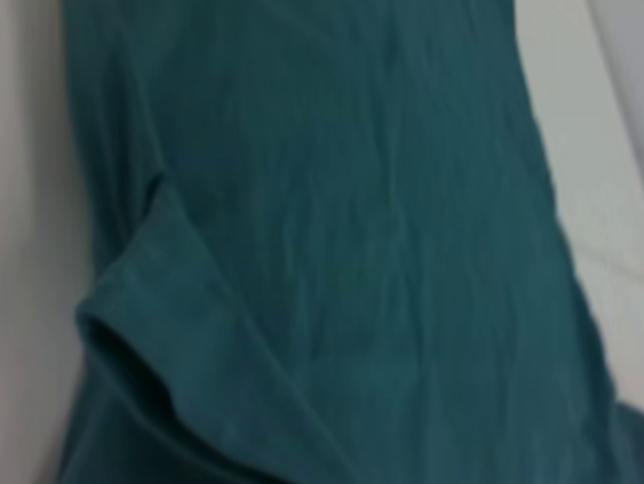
Pixel (352,336) sits 35.8 cm from the camera.
Measured from the camera, pixel (333,238) is 37.6 cm away.
Looking through the camera, pixel (79,342) is about 24.8 cm away.
Of pixel (559,335) and pixel (151,88), nearest the camera position is pixel (151,88).
The range from the camera to pixel (468,306) is 45.4 cm.
In this image, the depth of pixel (621,458) is roughly 51.3 cm.
